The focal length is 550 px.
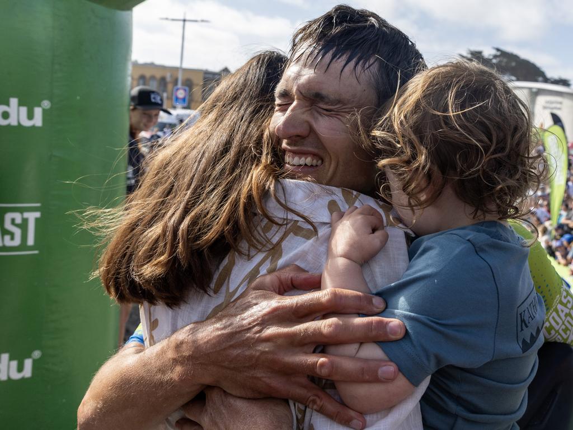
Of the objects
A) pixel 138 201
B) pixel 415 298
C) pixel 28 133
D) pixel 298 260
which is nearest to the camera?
pixel 415 298

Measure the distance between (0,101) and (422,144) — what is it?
2416 mm

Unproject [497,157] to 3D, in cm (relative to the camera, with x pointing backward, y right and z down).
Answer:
(-138, 53, -14)

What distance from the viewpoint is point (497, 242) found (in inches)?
52.7

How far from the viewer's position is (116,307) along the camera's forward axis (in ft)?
12.0

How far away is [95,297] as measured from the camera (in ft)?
11.4

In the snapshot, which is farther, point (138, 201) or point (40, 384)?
point (40, 384)

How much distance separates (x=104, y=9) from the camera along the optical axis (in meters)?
3.32

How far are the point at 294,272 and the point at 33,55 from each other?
2.34 meters

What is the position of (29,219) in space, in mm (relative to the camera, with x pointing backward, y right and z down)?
(-3068, -1436, 23)

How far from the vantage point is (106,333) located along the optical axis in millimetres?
3611

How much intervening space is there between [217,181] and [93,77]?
2.08m

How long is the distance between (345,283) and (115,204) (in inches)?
101

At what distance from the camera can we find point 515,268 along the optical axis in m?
1.36

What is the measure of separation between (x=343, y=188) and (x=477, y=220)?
39 cm

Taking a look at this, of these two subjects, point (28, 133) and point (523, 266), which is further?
point (28, 133)

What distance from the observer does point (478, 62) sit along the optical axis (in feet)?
5.67

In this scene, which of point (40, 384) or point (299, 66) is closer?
point (299, 66)

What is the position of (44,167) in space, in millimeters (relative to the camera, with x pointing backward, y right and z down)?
(-3115, -1375, -269)

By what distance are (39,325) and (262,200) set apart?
2264 millimetres

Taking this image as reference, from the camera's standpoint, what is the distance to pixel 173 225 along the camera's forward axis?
155 cm

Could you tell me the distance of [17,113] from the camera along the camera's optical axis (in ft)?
9.75

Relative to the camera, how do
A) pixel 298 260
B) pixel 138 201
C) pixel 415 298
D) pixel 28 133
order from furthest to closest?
pixel 28 133 > pixel 138 201 > pixel 298 260 > pixel 415 298
